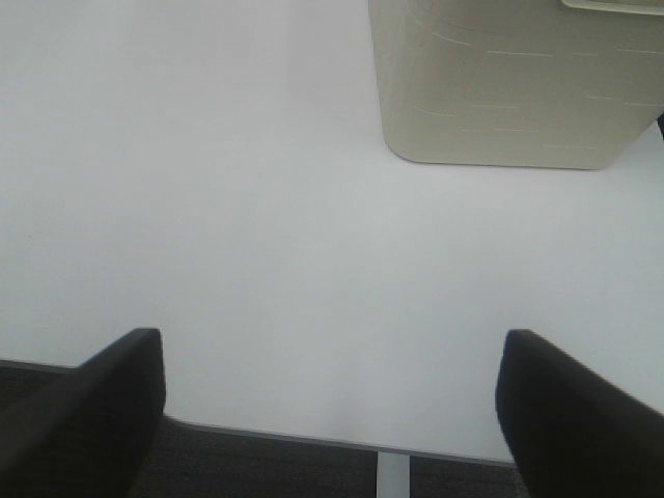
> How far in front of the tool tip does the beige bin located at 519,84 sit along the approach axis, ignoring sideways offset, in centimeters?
Approx. 27.4 cm
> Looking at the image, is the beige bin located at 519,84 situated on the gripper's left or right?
Right
